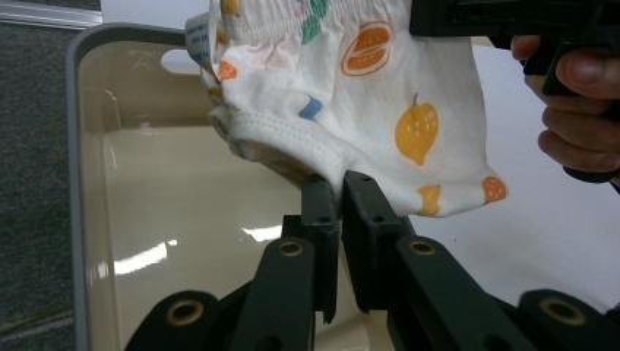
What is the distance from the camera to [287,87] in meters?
0.129

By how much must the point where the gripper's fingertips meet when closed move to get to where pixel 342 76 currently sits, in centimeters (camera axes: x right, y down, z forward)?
(0.6, -5.5, 4.0)

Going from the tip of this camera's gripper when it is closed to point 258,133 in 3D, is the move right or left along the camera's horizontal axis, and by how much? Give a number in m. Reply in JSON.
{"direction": "left", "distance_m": 0.026}

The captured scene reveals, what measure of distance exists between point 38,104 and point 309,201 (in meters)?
1.148

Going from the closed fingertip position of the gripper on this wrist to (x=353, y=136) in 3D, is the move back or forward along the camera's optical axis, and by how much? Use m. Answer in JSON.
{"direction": "forward", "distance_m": 0.041}

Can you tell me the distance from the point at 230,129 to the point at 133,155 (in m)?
0.189

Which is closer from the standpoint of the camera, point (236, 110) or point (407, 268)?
point (407, 268)

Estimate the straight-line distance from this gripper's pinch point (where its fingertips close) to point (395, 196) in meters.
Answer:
0.031

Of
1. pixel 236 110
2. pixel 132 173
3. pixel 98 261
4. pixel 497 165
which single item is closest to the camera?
pixel 236 110

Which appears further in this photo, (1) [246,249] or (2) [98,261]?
(1) [246,249]

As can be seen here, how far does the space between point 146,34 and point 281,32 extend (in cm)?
12.7

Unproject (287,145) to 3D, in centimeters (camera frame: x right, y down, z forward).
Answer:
(-0.7, -1.0, 10.3)

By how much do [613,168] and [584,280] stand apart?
1.181 feet

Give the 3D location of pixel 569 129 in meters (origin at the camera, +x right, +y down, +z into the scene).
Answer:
(0.146, -0.026, 0.177)

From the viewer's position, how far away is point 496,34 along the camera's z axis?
5.83 inches

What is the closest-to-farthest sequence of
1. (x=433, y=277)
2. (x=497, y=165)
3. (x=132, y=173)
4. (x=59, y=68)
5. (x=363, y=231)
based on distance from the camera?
1. (x=433, y=277)
2. (x=363, y=231)
3. (x=132, y=173)
4. (x=497, y=165)
5. (x=59, y=68)

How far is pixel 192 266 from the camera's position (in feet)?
0.773

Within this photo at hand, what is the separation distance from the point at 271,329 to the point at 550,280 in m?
0.491

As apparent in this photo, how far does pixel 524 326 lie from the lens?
0.054m

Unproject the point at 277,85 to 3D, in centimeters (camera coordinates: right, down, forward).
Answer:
(-1.3, -3.6, 12.6)

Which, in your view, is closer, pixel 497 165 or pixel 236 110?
pixel 236 110

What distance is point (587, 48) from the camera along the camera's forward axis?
14.2 centimetres

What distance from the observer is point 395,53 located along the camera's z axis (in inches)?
6.17

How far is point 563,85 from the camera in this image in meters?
0.160

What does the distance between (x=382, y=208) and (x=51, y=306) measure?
92.7 cm

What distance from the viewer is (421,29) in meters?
0.150

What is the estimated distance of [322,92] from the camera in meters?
0.147
